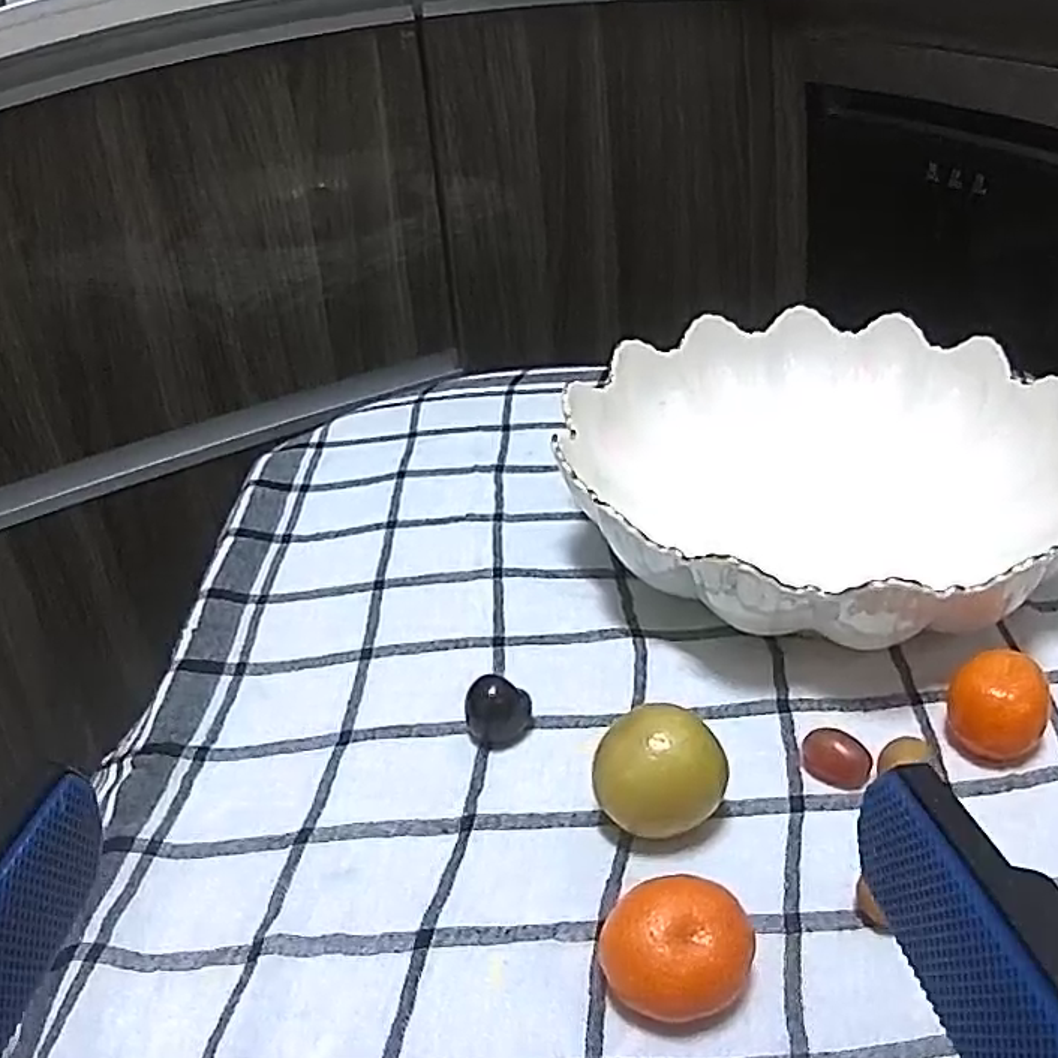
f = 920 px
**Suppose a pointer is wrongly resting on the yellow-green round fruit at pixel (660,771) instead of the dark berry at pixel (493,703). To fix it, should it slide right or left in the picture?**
left

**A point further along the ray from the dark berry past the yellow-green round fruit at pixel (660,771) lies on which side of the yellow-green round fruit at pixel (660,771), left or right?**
right

